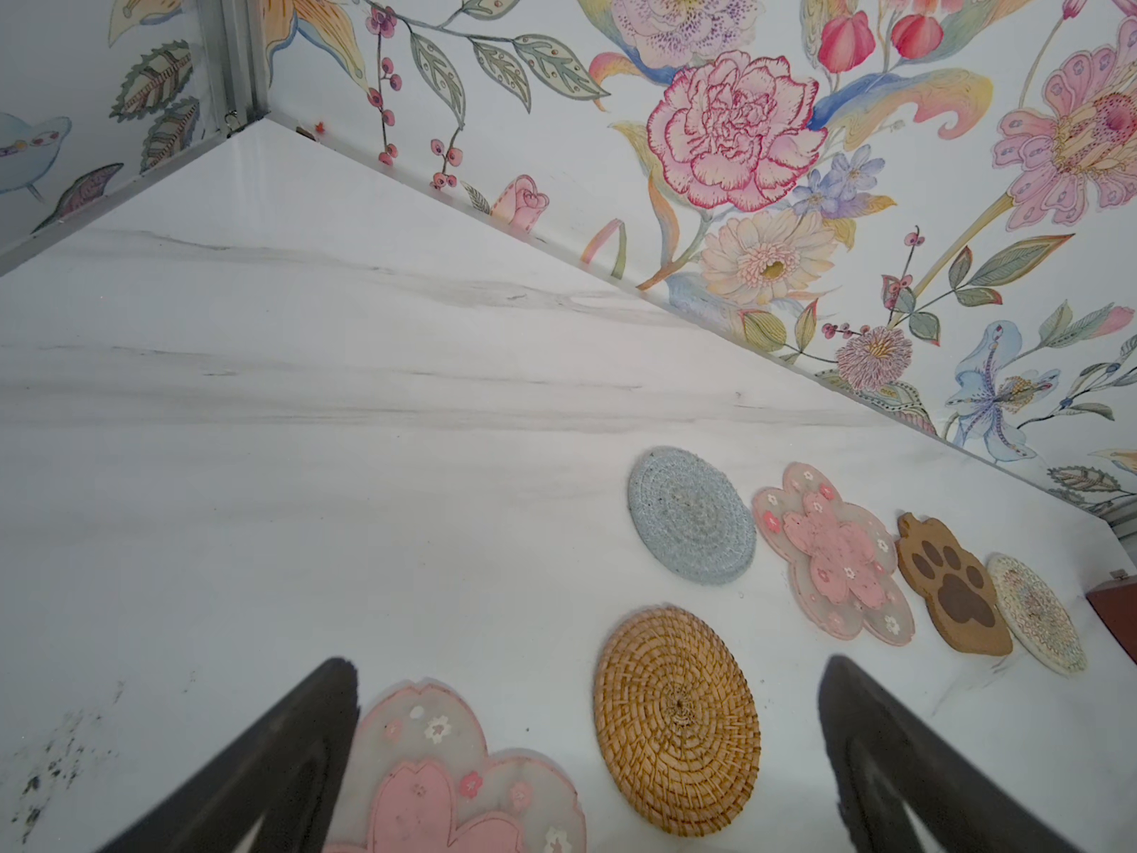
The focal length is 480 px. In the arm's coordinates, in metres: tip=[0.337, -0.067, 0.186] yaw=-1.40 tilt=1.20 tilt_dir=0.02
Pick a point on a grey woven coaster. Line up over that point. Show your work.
Grey woven coaster: at (692, 519)
Spot straight below the gripper: (438, 786)
Offset right in the image ≈ 0.158 m
Offset up in the image ≈ 0.156 m
Image right, in the arm's axes = (cos(yaw), sin(yaw)) = (cos(-1.40), sin(-1.40)) = (0.170, -0.985)
Image up, in the arm's axes = (-sin(yaw), cos(yaw)) = (0.985, 0.170)
Move = offset right × image right + offset up × image up = 0.158 × (0.170, -0.985) + 0.156 × (0.985, 0.170) = (0.181, -0.129) m
New position = tip + move = (0.337, -0.067) + (0.181, -0.129) = (0.518, -0.196) m
Distance to move = √(0.181² + (-0.129)²) = 0.222 m
Lined up already (within 0.02 m)? 0.222 ≥ 0.02, so no
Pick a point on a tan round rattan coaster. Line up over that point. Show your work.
Tan round rattan coaster: at (678, 730)
Spot straight below the gripper: (438, 786)
Offset right in the image ≈ 0.129 m
Offset up in the image ≈ 0.028 m
Image right, in the arm's axes = (cos(yaw), sin(yaw)) = (cos(-1.40), sin(-1.40)) = (0.170, -0.985)
Image up, in the arm's axes = (-sin(yaw), cos(yaw)) = (0.985, 0.170)
Move = offset right × image right + offset up × image up = 0.129 × (0.170, -0.985) + 0.028 × (0.985, 0.170) = (0.050, -0.122) m
New position = tip + move = (0.337, -0.067) + (0.050, -0.122) = (0.387, -0.189) m
Distance to move = √(0.050² + (-0.122)²) = 0.132 m
Lined up already (within 0.02 m)? 0.132 ≥ 0.02, so no
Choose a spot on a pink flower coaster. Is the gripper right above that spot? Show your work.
Pink flower coaster: at (834, 543)
Spot straight below the gripper: (438, 786)
Offset right in the image ≈ 0.304 m
Offset up in the image ≈ 0.166 m
Image right, in the arm's axes = (cos(yaw), sin(yaw)) = (cos(-1.40), sin(-1.40)) = (0.170, -0.985)
Image up, in the arm's axes = (-sin(yaw), cos(yaw)) = (0.985, 0.170)
Move = offset right × image right + offset up × image up = 0.304 × (0.170, -0.985) + 0.166 × (0.985, 0.170) = (0.215, -0.271) m
New position = tip + move = (0.337, -0.067) + (0.215, -0.271) = (0.552, -0.338) m
Distance to move = √(0.215² + (-0.271)²) = 0.346 m
Lined up (within 0.02 m)? 0.346 ≥ 0.02, so no
